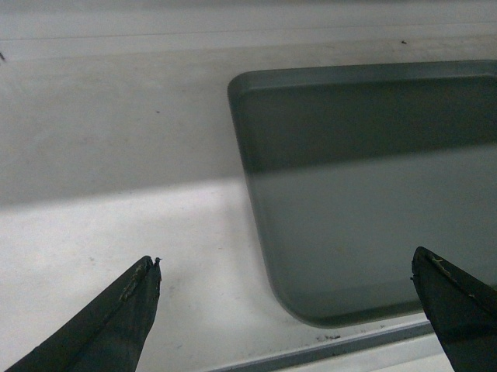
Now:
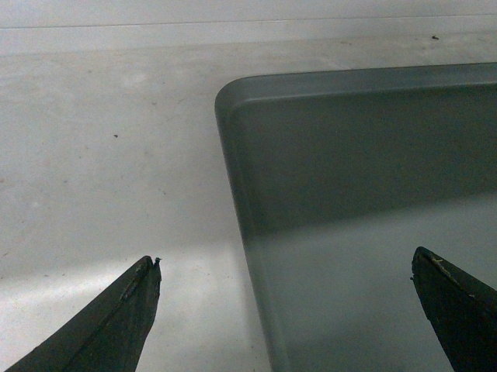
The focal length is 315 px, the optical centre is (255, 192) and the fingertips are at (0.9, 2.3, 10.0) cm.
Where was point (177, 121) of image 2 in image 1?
[200, 103]
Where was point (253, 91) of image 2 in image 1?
[255, 81]
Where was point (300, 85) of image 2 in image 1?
[291, 78]
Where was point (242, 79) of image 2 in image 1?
[247, 73]
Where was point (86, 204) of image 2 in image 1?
[141, 153]
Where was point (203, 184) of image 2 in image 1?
[219, 143]
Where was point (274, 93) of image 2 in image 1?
[271, 83]
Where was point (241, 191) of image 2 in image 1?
[245, 148]
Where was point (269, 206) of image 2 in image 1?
[264, 156]
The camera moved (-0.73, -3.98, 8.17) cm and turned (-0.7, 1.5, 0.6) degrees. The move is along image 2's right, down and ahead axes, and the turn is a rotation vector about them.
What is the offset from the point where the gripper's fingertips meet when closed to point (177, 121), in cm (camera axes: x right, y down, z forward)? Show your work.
Same point in image 1: (200, 103)
Lens distortion: small
With the camera's turn undone = (200, 103) rotated by (0.7, -1.5, -0.6) degrees = (190, 99)
Shift in y = 99 − 121 = -22 px
Pixels from centre = 99 − 192 = -93 px
Depth = (focal length × move down − pixels from centre × move ahead) / shift = (315 × (-3.98) − (-93) × 8.17) / (-22) = (-1253.7 − (-759.81)) / (-22) = -493.89 / (-22) = 22.4 cm
Right of the camera = (x − centre x) × depth / focal length = (177 − 255) × 22.4 / 315 = -5.5 cm
Down from the camera = (y − centre y) × depth / focal length = (121 − 192) × 22.4 / 315 = -5.0 cm
Offset = (right, down, depth) − fingertips = (-5.5, -5.0, 22.4) − (0.9, 2.3, 10.0) = (-6.4, -7.3, 12.4) cm
Between the fingers? no
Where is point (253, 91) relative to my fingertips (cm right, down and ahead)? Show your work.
Same point in image 1: (255, 81)
Lens distortion: small
With the camera's turn undone = (255, 81) rotated by (0.7, -1.5, -0.6) degrees = (246, 77)
Shift in y = 77 − 91 = -14 px
Pixels from centre = 77 − 192 = -115 px
Depth = (focal length × move down − pixels from centre × move ahead) / shift = (315 × (-3.98) − (-115) × 8.17) / (-14) = (-1253.7 − (-939.55)) / (-14) = -314.15 / (-14) = 22.4 cm
Right of the camera = (x − centre x) × depth / focal length = (253 − 255) × 22.4 / 315 = -0.1 cm
Down from the camera = (y − centre y) × depth / focal length = (91 − 192) × 22.4 / 315 = -7.2 cm
Offset = (right, down, depth) − fingertips = (-0.1, -7.2, 22.4) − (0.9, 2.3, 10.0) = (-1.0, -9.5, 12.4) cm
Between the fingers? no
